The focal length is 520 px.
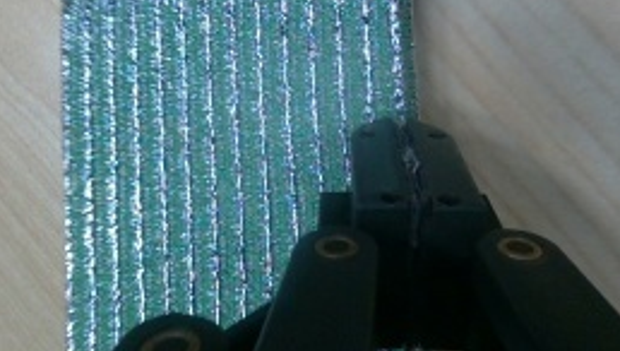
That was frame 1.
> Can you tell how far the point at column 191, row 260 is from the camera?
12.1 cm
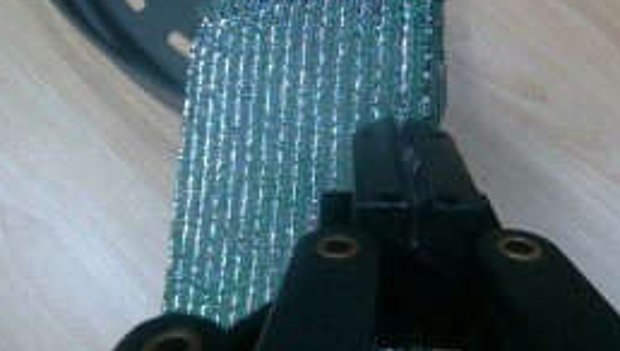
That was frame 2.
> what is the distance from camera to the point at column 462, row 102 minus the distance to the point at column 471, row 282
18.1 cm
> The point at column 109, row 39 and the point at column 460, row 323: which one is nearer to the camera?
the point at column 460, row 323
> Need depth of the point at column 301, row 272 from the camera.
7.0 cm
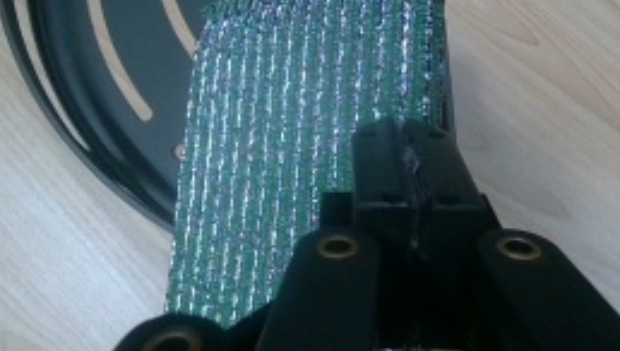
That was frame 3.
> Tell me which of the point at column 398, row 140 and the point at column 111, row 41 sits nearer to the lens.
the point at column 398, row 140
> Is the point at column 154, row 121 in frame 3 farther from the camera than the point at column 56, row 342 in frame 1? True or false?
true
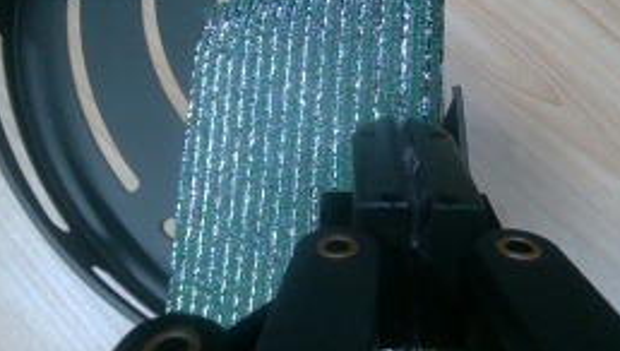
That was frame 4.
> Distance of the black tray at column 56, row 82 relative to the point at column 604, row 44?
27.7 cm
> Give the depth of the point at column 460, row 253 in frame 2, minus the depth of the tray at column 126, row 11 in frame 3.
-21.0 cm
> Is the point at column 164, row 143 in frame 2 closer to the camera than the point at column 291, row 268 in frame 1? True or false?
false
